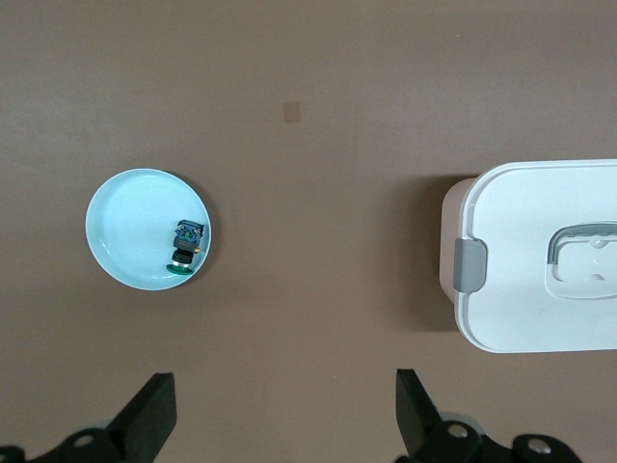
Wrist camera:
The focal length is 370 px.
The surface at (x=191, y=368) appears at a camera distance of 61.8cm.
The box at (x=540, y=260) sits 44.9cm from the camera.
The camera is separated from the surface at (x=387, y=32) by 53.9cm.
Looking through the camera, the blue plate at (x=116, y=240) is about 57.1cm away.
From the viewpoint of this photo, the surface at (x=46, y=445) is 63.3cm away.
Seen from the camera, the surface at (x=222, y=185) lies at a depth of 56.9cm.
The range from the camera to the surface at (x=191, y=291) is 59.6cm.
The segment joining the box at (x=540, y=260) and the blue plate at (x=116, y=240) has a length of 59.1cm.
